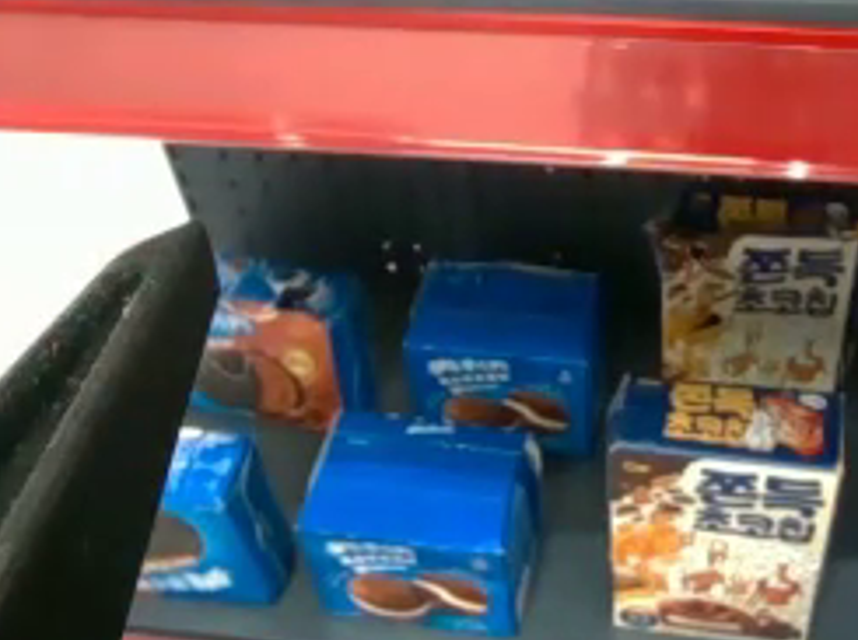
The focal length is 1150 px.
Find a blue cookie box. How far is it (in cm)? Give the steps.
Location: (506, 326)
Endpoints: (404, 358), (597, 358)
Apparent size = 597 - 404 = 193 px
Physical size: about 10.9 cm
Depth = focal length * physical size / apparent size = 1150 * 10.9 / 193 = 64.9 cm
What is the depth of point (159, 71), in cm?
32.3
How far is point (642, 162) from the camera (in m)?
0.32
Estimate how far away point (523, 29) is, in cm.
30.2
